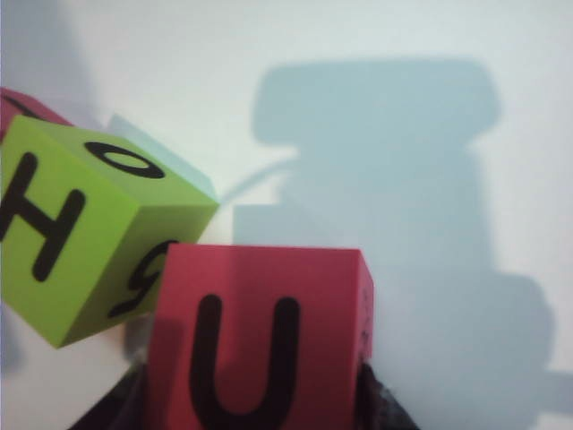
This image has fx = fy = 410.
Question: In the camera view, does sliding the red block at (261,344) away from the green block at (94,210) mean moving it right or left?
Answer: Right

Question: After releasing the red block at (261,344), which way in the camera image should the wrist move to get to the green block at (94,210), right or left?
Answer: Left

